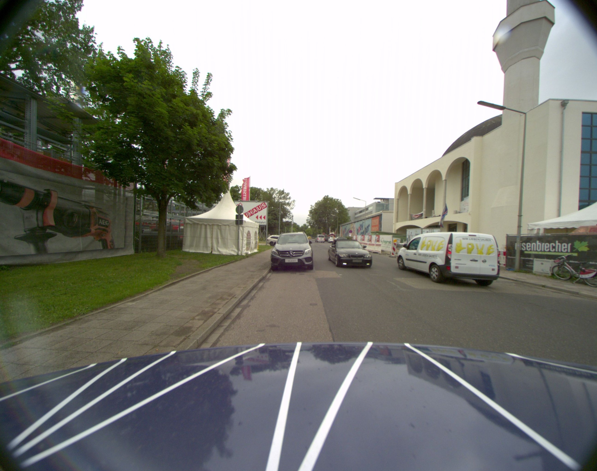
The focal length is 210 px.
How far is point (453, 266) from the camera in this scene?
6.33 meters

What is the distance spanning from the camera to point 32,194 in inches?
270

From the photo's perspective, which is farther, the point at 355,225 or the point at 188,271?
the point at 355,225

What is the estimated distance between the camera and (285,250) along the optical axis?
9083mm

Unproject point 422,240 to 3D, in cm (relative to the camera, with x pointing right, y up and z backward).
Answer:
(491, -12, -840)

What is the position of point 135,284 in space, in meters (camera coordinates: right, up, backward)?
(-4.73, -1.34, -6.02)

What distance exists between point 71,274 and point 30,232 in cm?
209

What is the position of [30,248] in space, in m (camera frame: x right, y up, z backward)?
(-8.80, -0.35, -6.87)

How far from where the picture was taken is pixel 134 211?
11.0 meters

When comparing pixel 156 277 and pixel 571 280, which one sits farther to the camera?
pixel 571 280

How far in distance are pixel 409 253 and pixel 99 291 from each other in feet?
34.7

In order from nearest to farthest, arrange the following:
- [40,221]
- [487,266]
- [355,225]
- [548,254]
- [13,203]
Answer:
1. [487,266]
2. [13,203]
3. [40,221]
4. [548,254]
5. [355,225]

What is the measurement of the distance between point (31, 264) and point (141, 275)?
11.5 feet

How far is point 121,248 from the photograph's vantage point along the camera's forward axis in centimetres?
1036

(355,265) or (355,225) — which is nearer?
(355,265)

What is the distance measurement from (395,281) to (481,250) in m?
2.72

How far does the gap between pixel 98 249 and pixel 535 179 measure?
27.6 metres

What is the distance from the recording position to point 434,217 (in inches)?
1057

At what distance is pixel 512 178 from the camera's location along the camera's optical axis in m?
17.2

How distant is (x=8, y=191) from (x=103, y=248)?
3.55 meters

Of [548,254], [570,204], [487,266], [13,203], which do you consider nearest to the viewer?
[487,266]

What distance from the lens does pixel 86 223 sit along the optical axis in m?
8.61

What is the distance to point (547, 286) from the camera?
844 centimetres
